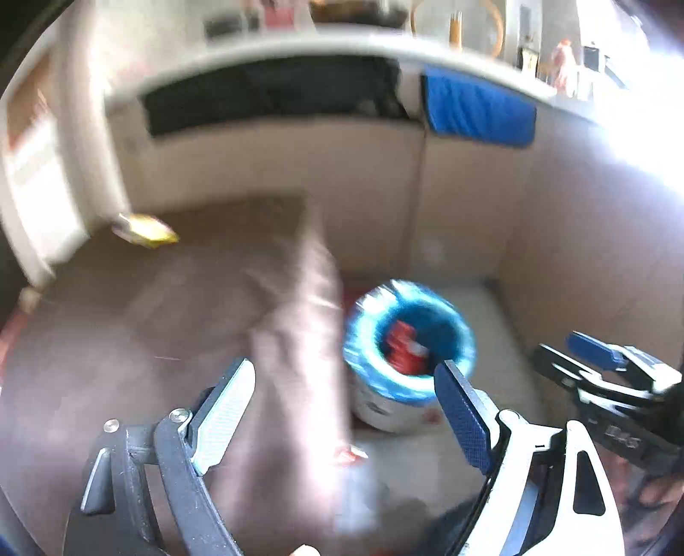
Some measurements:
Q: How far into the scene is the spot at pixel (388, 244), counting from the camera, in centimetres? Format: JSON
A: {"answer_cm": 82}
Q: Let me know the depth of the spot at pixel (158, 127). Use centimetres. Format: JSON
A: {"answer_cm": 49}
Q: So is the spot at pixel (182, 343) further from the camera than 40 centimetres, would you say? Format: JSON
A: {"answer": false}
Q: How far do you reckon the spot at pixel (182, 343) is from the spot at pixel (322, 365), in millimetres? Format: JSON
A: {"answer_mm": 136}
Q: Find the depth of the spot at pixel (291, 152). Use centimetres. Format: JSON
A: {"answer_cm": 61}
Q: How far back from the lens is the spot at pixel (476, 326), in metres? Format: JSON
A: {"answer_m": 0.88}
